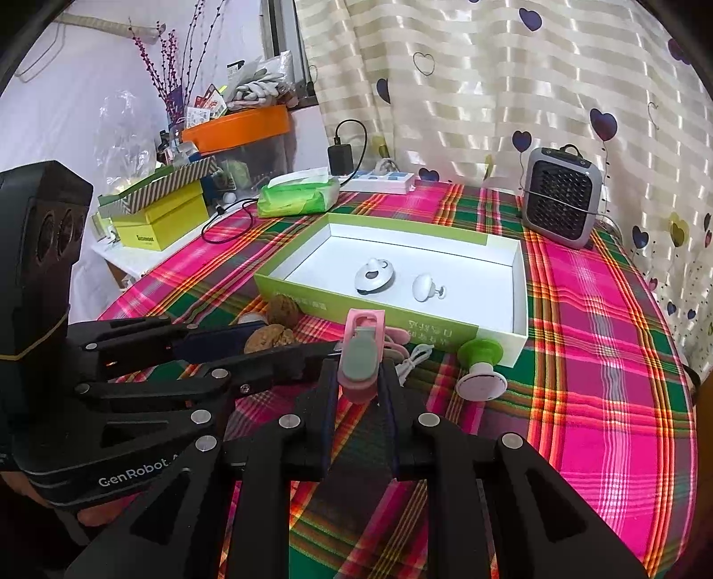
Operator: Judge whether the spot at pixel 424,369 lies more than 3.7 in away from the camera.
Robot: yes
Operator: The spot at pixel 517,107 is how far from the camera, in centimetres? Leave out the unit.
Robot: 33.9
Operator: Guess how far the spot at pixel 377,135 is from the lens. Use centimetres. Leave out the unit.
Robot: 52.1
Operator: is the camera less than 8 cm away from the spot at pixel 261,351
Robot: no
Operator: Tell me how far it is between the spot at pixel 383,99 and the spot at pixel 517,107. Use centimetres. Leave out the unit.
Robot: 27.7
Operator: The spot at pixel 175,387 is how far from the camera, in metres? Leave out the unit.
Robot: 0.081
